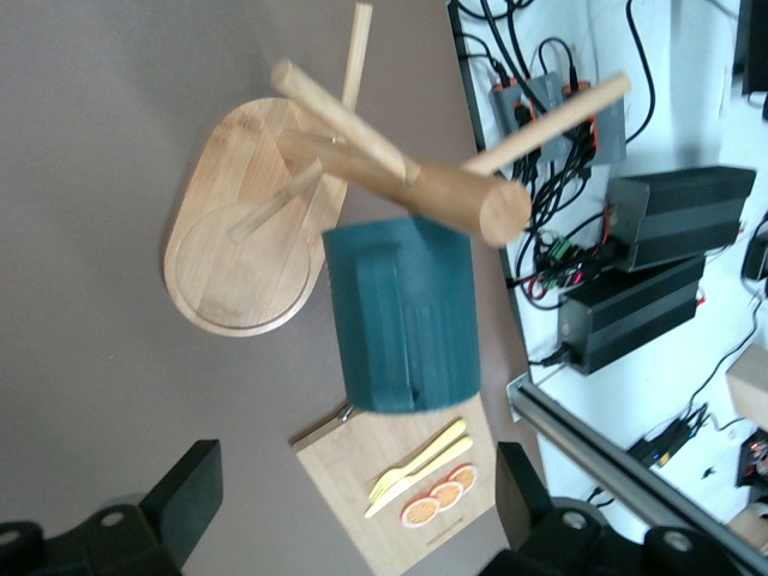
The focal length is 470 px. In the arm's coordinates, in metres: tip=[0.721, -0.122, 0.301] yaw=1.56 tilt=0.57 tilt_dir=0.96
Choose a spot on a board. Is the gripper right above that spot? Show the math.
Board: at (345, 456)
Spot straight below the gripper: (218, 252)
Error right in the image ≈ 0.105 m
Error up in the image ≈ -0.272 m
Image right, in the arm's axes = (cos(yaw), sin(yaw)) = (cos(1.56), sin(1.56)) = (0.011, 1.000)
Image up, in the arm's axes = (-sin(yaw), cos(yaw)) = (-1.000, 0.011)
Move = error right × image right + error up × image up = 0.105 × (0.011, 1.000) + (-0.272) × (-1.000, 0.011) = (0.273, 0.102) m
Goal = tip + move = (0.721, -0.122) + (0.273, 0.102) = (0.994, -0.020) m
Length of the move = √(0.273² + 0.102²) = 0.291 m
Lined up (within 0.02 m)? 0.291 ≥ 0.02, so no
